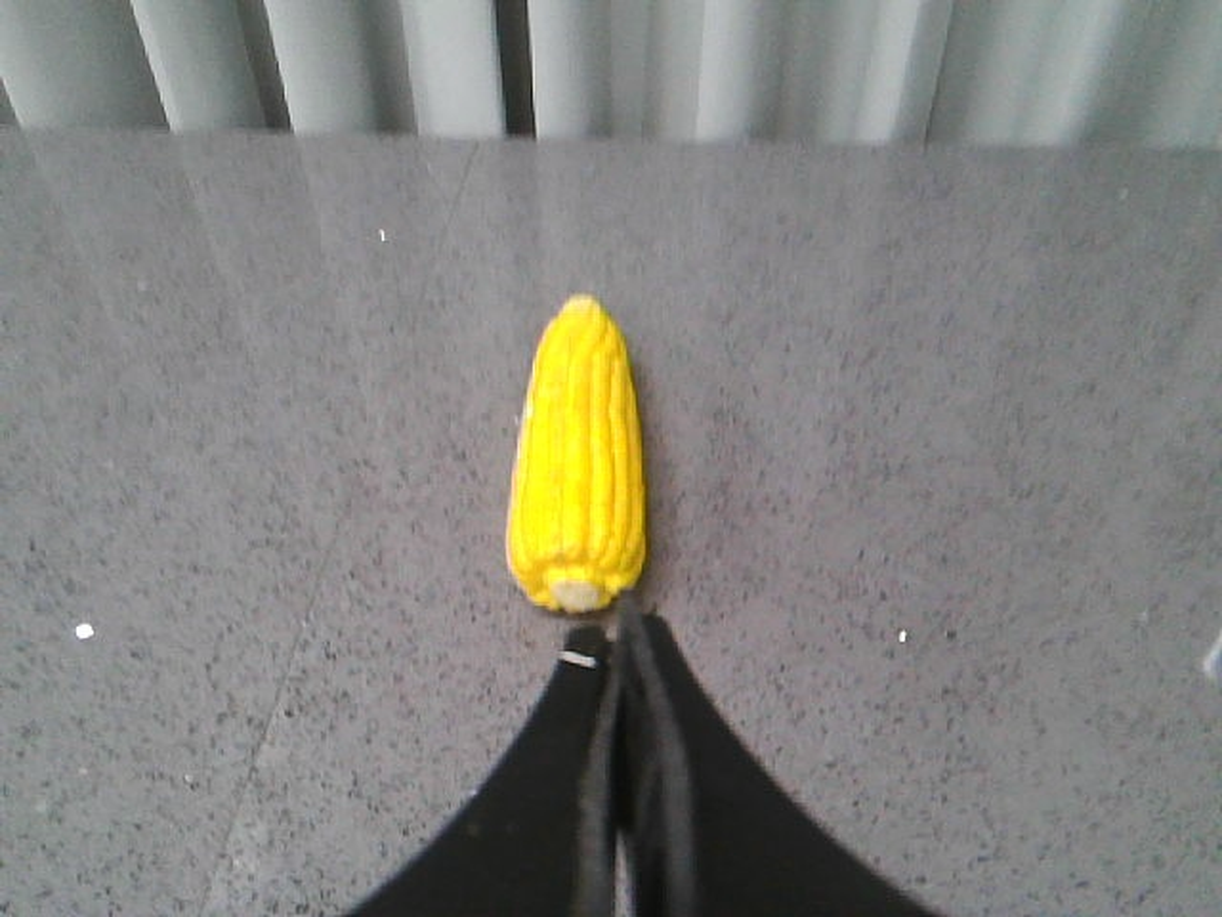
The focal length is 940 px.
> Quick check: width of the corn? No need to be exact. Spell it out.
five centimetres
